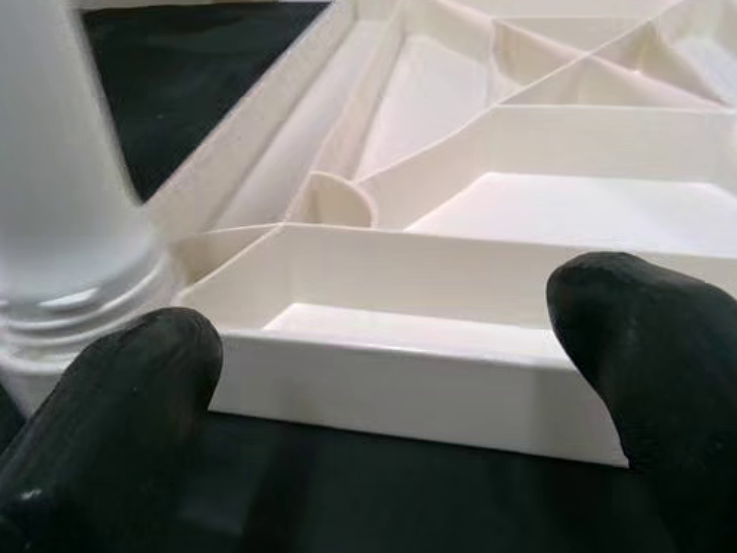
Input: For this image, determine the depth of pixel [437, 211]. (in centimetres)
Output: 21.7 centimetres
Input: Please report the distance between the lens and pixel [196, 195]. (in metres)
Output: 0.192 metres
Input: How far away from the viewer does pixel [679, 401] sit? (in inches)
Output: 2.7 inches
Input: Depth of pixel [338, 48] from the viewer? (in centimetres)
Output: 40.9 centimetres
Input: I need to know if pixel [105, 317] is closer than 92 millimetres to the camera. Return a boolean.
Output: false
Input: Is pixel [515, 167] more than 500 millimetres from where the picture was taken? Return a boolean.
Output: false
